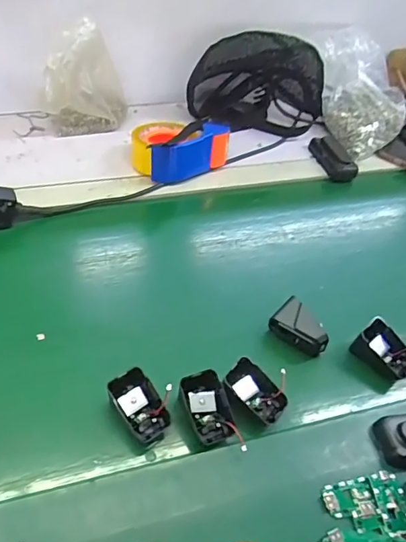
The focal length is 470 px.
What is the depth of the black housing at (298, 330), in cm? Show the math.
Edge pixels: (278, 308), (322, 351)
Physical size ≈ 7.3 cm
Size in pixels = sqrt((322 - 278)^2 + (351 - 308)^2) = 62 px
Distance = focal length * physical size / size in pixels = 470 * 7.3 / 62 = 55.3 cm
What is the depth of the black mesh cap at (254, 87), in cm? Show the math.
Edge pixels: (186, 85), (323, 85)
Physical size ≈ 25.0 cm
Size in pixels = 323 - 186 = 137 px
Distance = focal length * physical size / size in pixels = 470 * 25.0 / 137 = 85.8 cm
